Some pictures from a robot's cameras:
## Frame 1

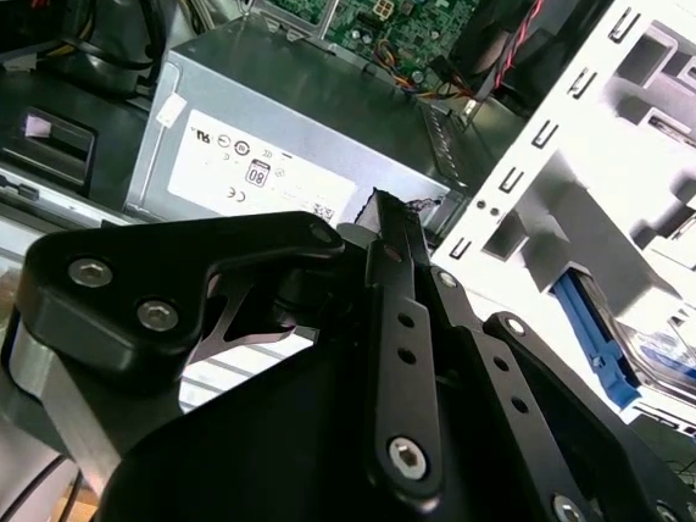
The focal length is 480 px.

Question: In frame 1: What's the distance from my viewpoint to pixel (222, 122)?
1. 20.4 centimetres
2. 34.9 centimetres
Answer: 1. 20.4 centimetres

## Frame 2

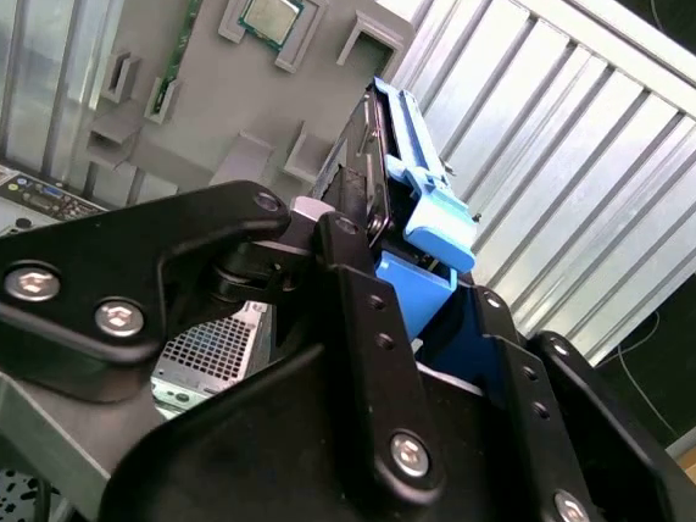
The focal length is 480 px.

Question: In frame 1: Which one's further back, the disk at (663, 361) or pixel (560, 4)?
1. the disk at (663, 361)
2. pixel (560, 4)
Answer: 1. the disk at (663, 361)

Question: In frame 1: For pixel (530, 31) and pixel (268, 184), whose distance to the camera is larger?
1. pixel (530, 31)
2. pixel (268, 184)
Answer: 2. pixel (268, 184)

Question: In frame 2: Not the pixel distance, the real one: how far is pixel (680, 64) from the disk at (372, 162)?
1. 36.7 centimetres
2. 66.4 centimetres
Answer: 1. 36.7 centimetres

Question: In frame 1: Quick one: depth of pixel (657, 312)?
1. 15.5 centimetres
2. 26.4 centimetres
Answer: 2. 26.4 centimetres

